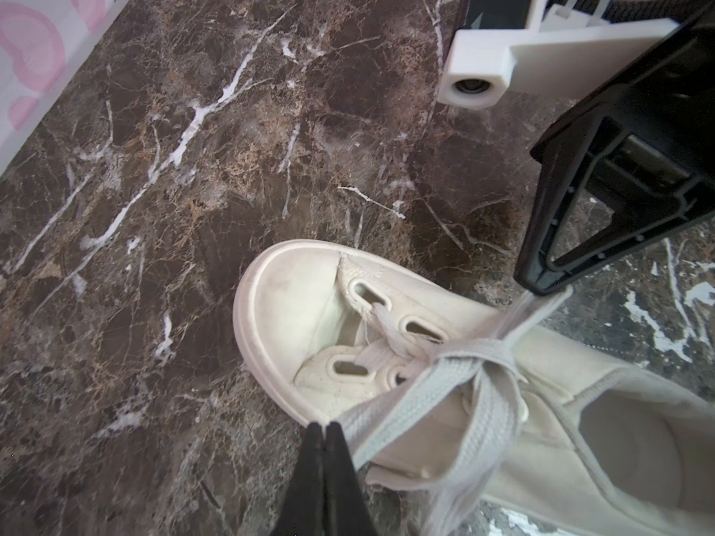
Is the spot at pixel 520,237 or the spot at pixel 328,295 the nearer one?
The spot at pixel 328,295.
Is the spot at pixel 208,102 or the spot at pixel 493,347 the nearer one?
The spot at pixel 493,347.
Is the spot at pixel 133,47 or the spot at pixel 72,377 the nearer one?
The spot at pixel 72,377.
